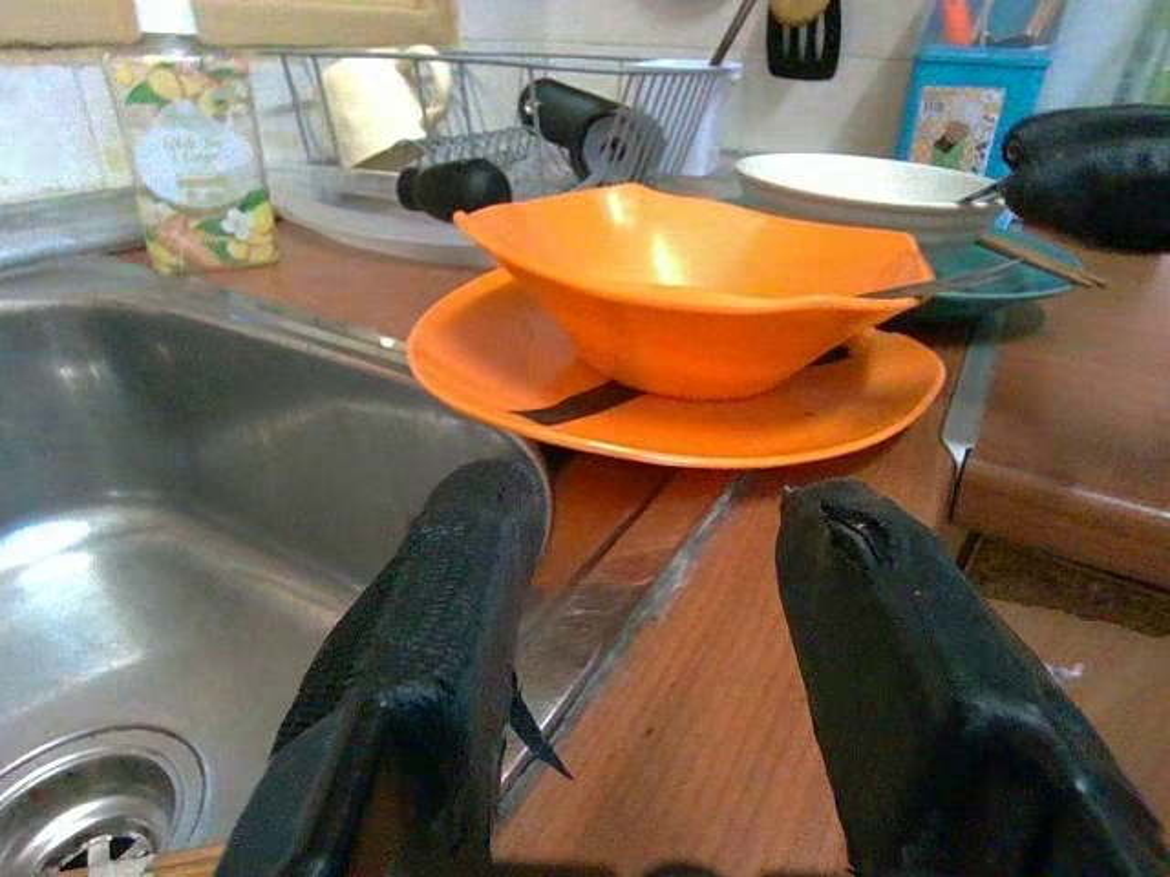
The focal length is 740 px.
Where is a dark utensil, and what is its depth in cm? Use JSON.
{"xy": [801, 50], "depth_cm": 74.8}
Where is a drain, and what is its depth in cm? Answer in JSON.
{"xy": [106, 795], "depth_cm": 33.3}
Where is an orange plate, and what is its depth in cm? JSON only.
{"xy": [489, 351], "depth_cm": 30.8}
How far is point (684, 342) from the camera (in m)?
0.25
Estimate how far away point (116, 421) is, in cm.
41.8
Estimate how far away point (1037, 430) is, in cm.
32.1
